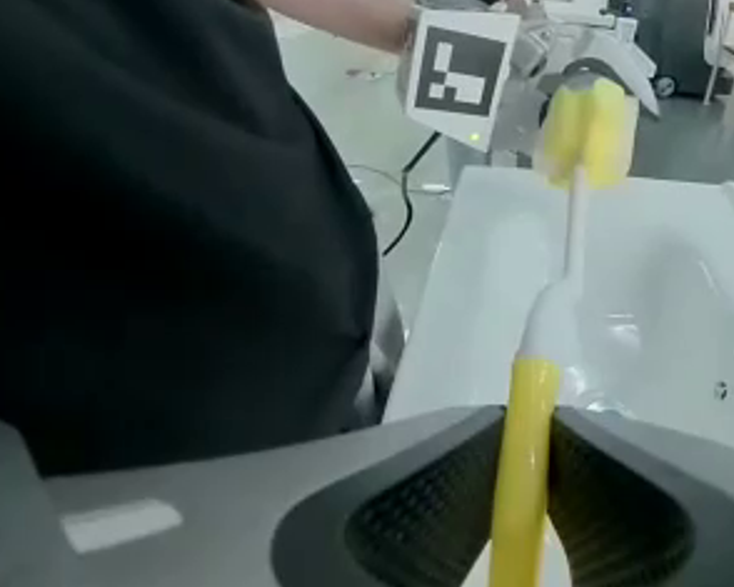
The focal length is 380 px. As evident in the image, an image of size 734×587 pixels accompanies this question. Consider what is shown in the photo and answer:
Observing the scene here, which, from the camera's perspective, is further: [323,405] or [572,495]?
[323,405]

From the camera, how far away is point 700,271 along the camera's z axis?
0.278 metres

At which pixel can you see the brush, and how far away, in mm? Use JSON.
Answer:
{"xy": [520, 490], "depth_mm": 96}

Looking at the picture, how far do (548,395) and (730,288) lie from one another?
1.078 ft

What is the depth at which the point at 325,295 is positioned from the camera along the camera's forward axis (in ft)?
0.902

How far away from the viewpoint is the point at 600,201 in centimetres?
38.4

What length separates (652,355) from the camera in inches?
10.64

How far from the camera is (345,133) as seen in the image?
2168 mm

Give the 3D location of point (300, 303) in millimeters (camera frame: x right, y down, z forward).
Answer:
(-42, 7, 258)

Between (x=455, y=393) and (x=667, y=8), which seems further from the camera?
(x=667, y=8)

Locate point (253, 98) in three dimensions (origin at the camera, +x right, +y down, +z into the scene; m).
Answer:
(-0.076, -0.113, 0.223)

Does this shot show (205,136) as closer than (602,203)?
Yes

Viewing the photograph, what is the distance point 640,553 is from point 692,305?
32.3 centimetres

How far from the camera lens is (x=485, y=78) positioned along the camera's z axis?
19.8cm

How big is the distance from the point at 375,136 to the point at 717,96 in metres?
2.193

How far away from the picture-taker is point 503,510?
9.7cm

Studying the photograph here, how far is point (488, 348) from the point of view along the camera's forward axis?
0.298 meters

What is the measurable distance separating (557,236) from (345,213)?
0.224 metres
